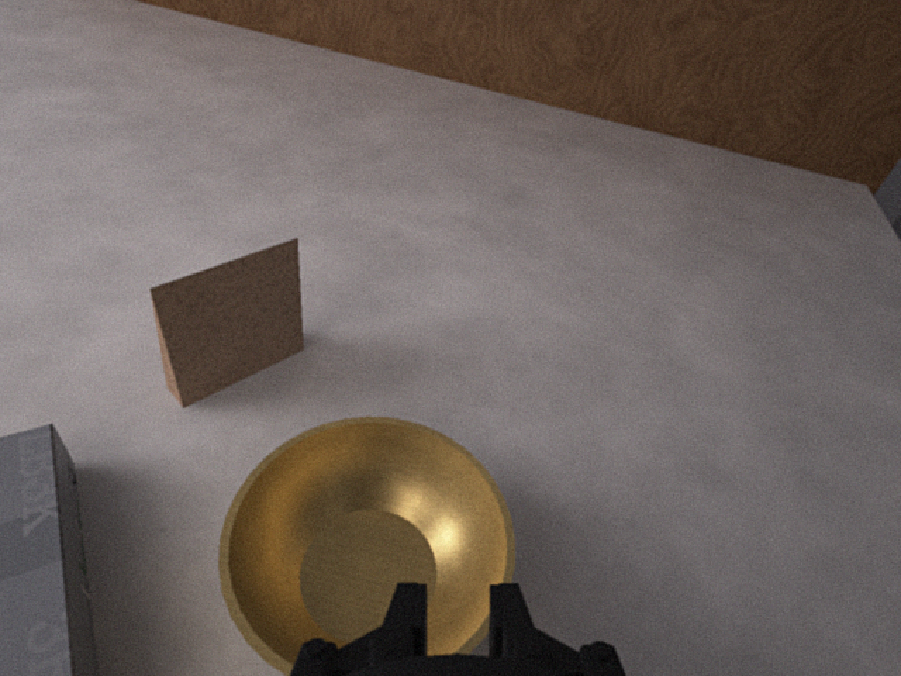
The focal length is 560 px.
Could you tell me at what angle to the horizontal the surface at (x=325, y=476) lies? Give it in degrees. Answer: 55°
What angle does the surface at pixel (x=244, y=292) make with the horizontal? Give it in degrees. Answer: 90°
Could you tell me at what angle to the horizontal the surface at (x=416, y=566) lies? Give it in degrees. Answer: 0°
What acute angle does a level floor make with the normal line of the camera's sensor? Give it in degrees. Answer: 42°
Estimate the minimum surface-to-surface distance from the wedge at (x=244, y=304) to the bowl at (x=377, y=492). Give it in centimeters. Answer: 6.8 centimetres
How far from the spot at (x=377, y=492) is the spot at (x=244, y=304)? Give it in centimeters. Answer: 10.2 centimetres
